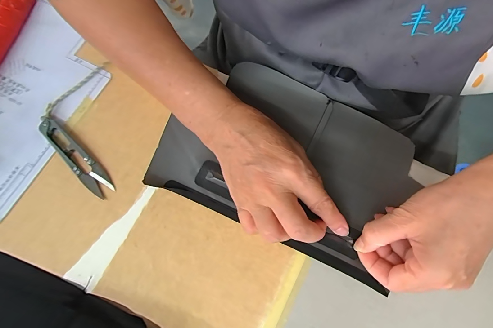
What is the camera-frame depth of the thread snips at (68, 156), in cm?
27.4
